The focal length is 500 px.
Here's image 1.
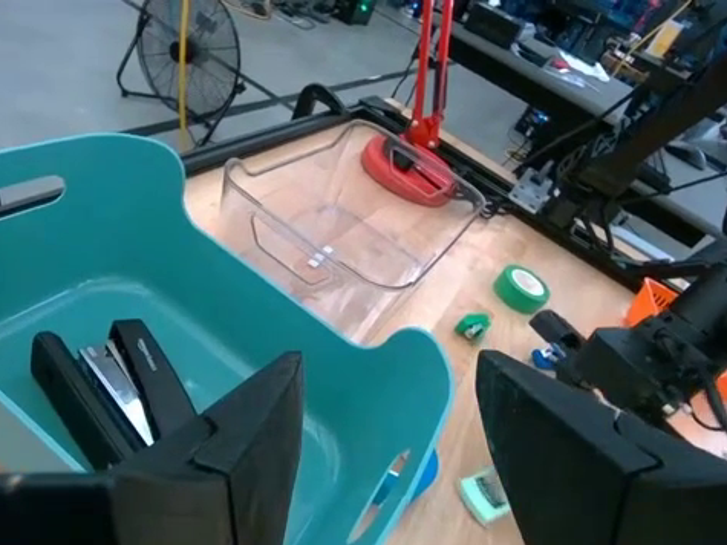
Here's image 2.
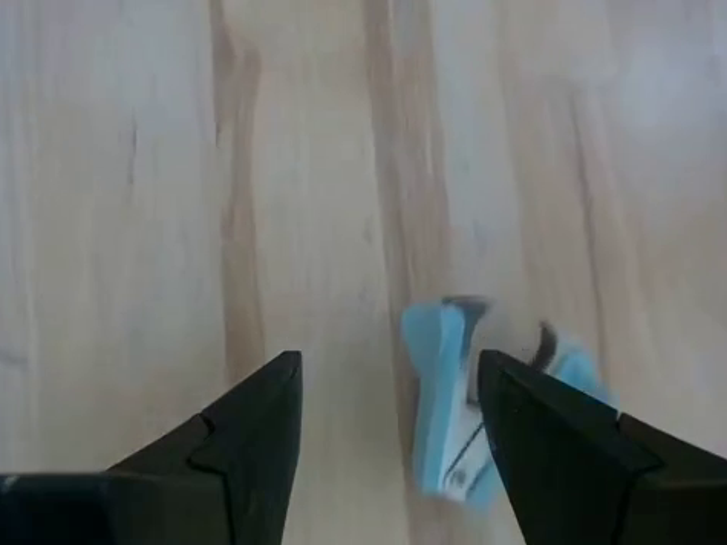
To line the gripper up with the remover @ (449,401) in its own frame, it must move 20 millimeters down.
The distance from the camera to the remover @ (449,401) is 132 millimeters.
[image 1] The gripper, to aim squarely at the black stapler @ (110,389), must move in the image down.
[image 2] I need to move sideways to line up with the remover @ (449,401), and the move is 18 millimeters to the right.
